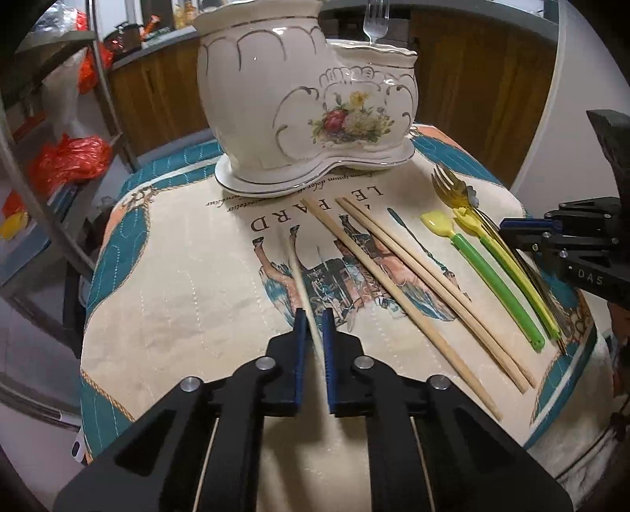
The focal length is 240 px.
Q1. I need to know which of the spot at (447, 359) and the spot at (176, 282) is farther from the camera.
A1. As for the spot at (447, 359) and the spot at (176, 282), the farther away is the spot at (176, 282).

Q2. Tell me the distance between the spot at (447, 359) and the spot at (493, 147). [inches] Round it.
A2. The actual distance between the spot at (447, 359) and the spot at (493, 147) is close to 20 inches.

Q3. I'd like the distance from the camera to the spot at (304, 200). [inches] Round it.
A3. The distance from the camera to the spot at (304, 200) is 7 inches.

Q4. Please determine whether the spot at (373, 384) is closer to the camera than the spot at (348, 238). (yes/no)
A4. Yes.

Q5. At what distance from the camera does the spot at (405, 71) appear (inches)? Round it.
A5. The scene depth at the spot at (405, 71) is 5 inches.

Q6. Depth reading at the spot at (493, 147) (inches)? Round it.
A6. Along the camera's viewing axis, the spot at (493, 147) is 14 inches out.

